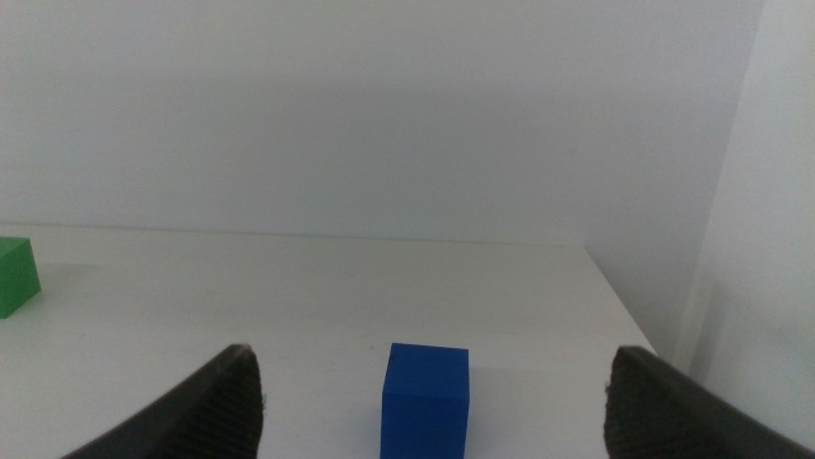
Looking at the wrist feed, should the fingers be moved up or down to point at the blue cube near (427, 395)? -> down
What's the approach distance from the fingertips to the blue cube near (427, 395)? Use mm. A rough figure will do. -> roughly 171 mm
